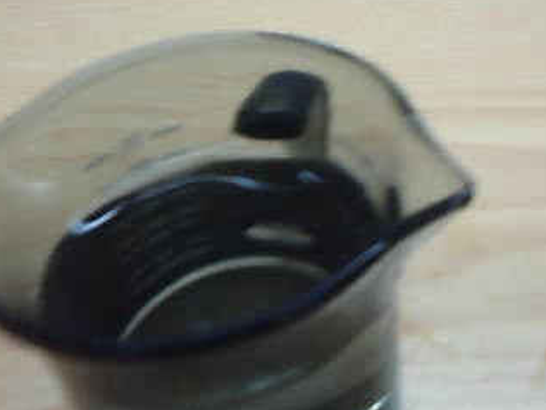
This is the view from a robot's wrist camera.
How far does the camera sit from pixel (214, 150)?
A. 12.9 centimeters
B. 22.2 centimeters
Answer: A. 12.9 centimeters
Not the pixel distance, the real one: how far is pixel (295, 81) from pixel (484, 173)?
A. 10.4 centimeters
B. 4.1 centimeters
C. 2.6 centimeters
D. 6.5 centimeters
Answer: D. 6.5 centimeters
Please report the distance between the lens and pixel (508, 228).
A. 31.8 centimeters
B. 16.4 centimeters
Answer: B. 16.4 centimeters
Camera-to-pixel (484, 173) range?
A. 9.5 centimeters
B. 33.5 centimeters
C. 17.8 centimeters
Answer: C. 17.8 centimeters
